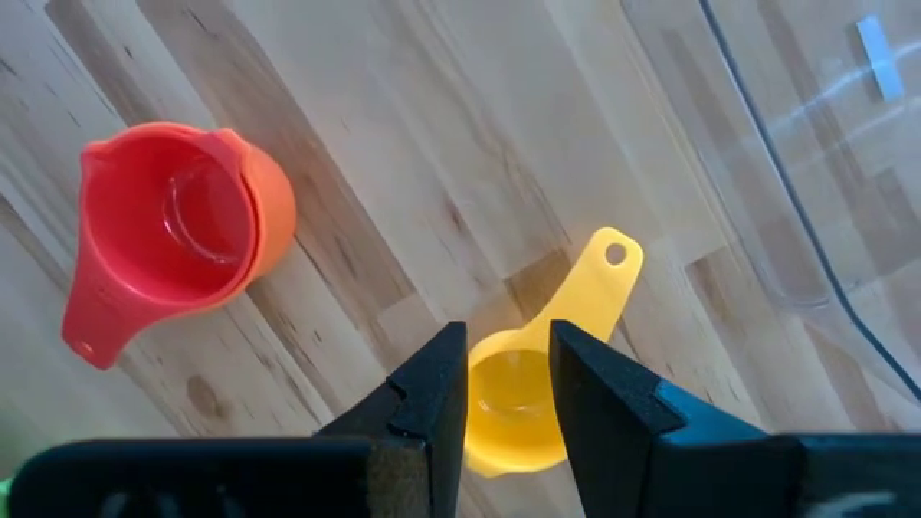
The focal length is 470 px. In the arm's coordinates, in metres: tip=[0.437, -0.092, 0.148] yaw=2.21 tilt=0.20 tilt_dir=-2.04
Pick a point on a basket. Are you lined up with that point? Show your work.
Basket: at (820, 171)
Where the gripper would land: (513, 244)
Error right in the image ≈ 0.158 m
Error up in the image ≈ 0.040 m
Image right, in the arm's axes = (cos(yaw), sin(yaw)) = (cos(2.21), sin(2.21)) = (-0.597, 0.803)
Image up, in the arm's axes = (-sin(yaw), cos(yaw)) = (-0.803, -0.597)
Move = error right × image right + error up × image up = 0.158 × (-0.597, 0.803) + 0.040 × (-0.803, -0.597) = (-0.126, 0.103) m
Target = tip + move = (0.437, -0.092) + (-0.126, 0.103) = (0.311, 0.011) m
Length of the move = √((-0.126)² + 0.103²) = 0.163 m
Lined up (within 0.02 m)? 0.163 ≥ 0.02, so no
